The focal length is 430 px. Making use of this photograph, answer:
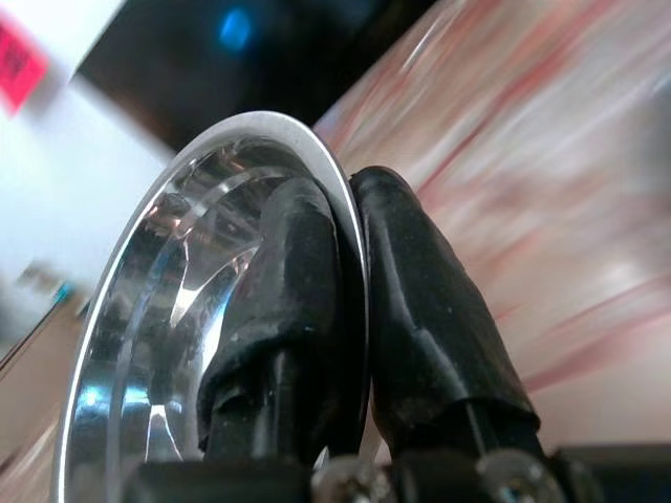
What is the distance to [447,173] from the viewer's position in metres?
0.299

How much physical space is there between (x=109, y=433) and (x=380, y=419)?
13.9 cm

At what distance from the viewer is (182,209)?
0.163 metres

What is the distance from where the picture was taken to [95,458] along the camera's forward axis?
0.504 ft

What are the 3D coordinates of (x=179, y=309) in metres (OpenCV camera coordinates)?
(-0.063, 0.027, 0.173)

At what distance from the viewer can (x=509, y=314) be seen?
170 millimetres

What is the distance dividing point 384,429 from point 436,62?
0.533m

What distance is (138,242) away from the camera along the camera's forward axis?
169mm

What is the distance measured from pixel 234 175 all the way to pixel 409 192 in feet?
0.264

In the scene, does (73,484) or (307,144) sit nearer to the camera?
(307,144)

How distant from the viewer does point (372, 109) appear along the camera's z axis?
572 millimetres

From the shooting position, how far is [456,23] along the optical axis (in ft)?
1.838

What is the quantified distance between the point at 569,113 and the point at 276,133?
0.193m

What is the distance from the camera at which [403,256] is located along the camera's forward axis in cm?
6.4

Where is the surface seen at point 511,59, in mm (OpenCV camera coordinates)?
(145, -151, 342)

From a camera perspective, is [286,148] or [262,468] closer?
[262,468]

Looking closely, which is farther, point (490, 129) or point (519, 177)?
point (490, 129)

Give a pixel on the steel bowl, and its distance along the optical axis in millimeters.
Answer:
(199, 315), 170 millimeters
